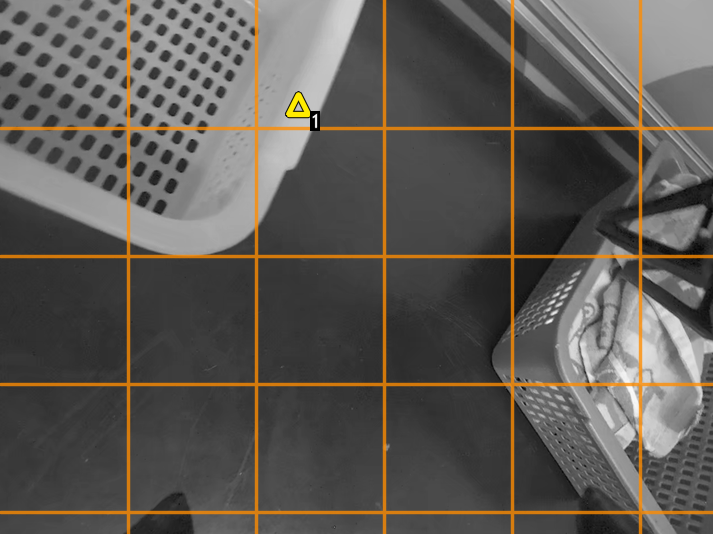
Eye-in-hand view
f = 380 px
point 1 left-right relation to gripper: left
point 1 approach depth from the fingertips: 139 mm
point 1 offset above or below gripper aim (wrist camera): up: 69 mm
